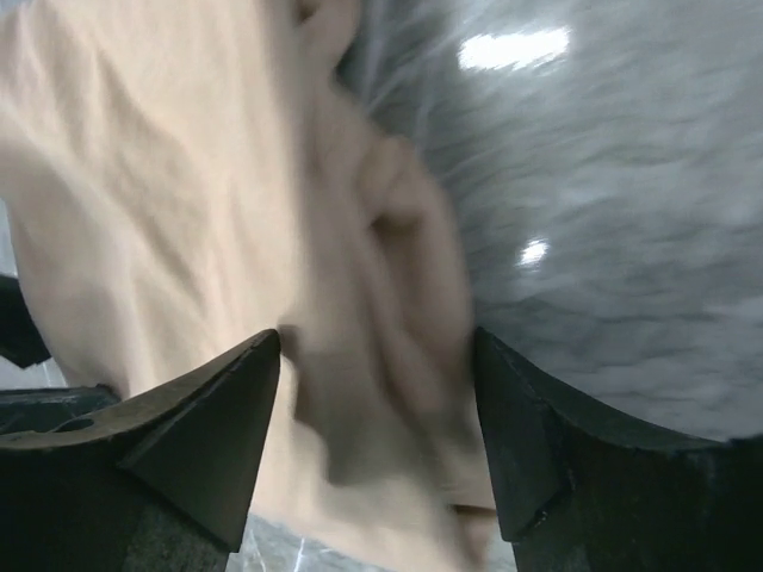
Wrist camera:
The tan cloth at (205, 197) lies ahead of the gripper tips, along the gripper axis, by 3.5 cm.
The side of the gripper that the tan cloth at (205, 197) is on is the left.
